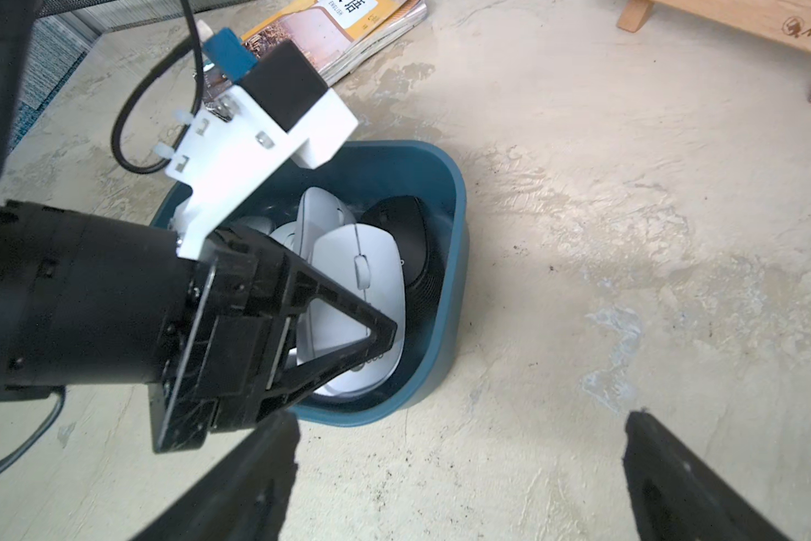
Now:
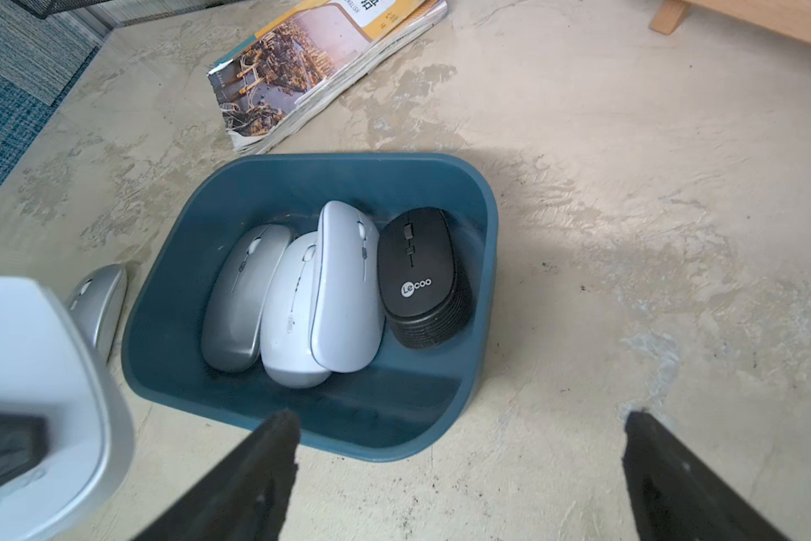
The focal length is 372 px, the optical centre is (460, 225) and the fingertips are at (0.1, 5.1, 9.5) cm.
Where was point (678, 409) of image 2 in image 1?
[639, 378]
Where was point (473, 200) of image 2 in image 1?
[445, 185]
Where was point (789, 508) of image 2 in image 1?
[740, 466]
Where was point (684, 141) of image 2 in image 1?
[648, 129]
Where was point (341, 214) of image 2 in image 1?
[321, 200]
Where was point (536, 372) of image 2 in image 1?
[506, 349]
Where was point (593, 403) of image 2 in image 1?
[560, 376]
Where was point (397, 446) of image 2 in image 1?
[371, 423]
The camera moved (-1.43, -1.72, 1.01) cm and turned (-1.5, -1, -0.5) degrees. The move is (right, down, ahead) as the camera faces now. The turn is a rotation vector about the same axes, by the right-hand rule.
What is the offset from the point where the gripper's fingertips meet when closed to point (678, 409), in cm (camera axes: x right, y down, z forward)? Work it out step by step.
Same point in image 1: (639, 378)
Lens distortion: small
With the camera's turn undone = (639, 378) rotated by (1.5, 1, 0.5) degrees = (644, 370)
Shift in y = 370 - 409 = -39 px
Pixels from centre = 370 - 225 = 145 px
Depth = (focal length * move down - pixels from centre * move ahead) / shift = (372 * (-1.72) - 145 * 1.01) / (-39) = (-639.84 - 146.45) / (-39) = -786.29 / (-39) = 20.2 cm
Right of the camera ~ 11.9 cm
Down from the camera ~ 9.4 cm
From the fingertips = (right, down, depth) - fingertips = (11.9, 9.4, 20.2) - (0.1, 5.1, 9.5) = (11.8, 4.3, 10.7) cm
Between the fingers? no
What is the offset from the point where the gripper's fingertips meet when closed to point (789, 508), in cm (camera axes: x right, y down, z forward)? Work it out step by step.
Same point in image 1: (740, 466)
Lens distortion: small
With the camera's turn undone = (740, 466) rotated by (1.5, 1, 0.5) degrees = (743, 458)
Shift in y = 458 - 508 = -50 px
Pixels from centre = 458 - 225 = 233 px
Depth = (focal length * move down - pixels from centre * move ahead) / shift = (372 * (-1.72) - 233 * 1.01) / (-50) = (-639.84 - 235.33) / (-50) = -875.17 / (-50) = 17.5 cm
Right of the camera ~ 15.6 cm
Down from the camera ~ 12.5 cm
From the fingertips = (right, down, depth) - fingertips = (15.6, 12.5, 17.5) - (0.1, 5.1, 9.5) = (15.5, 7.4, 8.0) cm
Between the fingers? no
